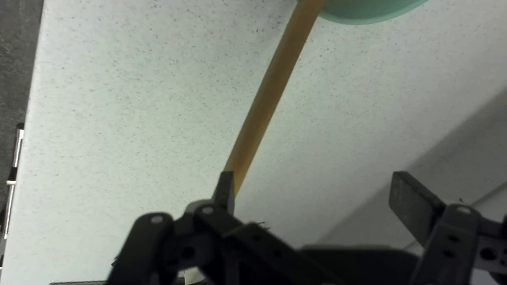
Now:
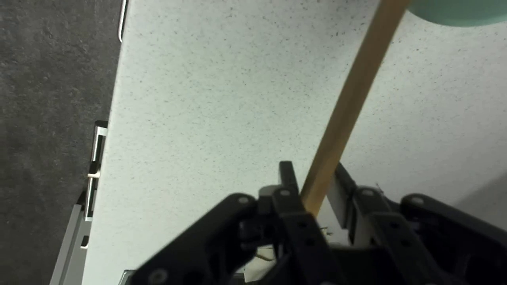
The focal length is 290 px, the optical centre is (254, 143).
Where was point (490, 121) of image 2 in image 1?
[394, 116]
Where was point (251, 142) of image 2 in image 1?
[184, 134]
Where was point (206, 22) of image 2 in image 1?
[130, 11]
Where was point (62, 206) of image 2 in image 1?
out of view
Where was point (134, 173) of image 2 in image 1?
[58, 169]
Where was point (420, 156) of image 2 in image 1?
[341, 149]
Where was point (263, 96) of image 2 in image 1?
[192, 88]
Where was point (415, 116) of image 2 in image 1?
[332, 111]
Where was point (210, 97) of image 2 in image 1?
[138, 88]
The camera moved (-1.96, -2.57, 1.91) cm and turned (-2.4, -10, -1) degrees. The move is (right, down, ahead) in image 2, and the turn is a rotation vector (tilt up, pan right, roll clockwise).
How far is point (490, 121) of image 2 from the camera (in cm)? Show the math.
Same point in image 1: (394, 116)
Lens distortion: small
Corrected for the turn = (394, 116) rotated by (2.4, 10, 1) degrees = (464, 103)
Parallax in x = 464 - 490 = -26 px
Pixels from centre = 464 - 254 = 210 px
Depth = (focal length × move right - pixels from centre × move ahead) / parallax = (290 × (-1.96) - 210 × 1.91) / (-26) = (-568.4 - 401.1) / (-26) = -969.5 / (-26) = 37.3 cm
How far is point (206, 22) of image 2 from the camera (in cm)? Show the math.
Same point in image 1: (130, 11)
Lens distortion: small
Corrected for the turn = (130, 11) rotated by (2.4, 10, 1) degrees = (187, 2)
Parallax in y = 2 - 22 = -20 px
Pixels from centre = 2 - 143 = -141 px
Depth = (focal length × move down - pixels from centre × move ahead) / parallax = (290 × (-2.57) - (-141) × 1.91) / (-20) = (-745.3 - (-269.31)) / (-20) = -475.99 / (-20) = 23.8 cm
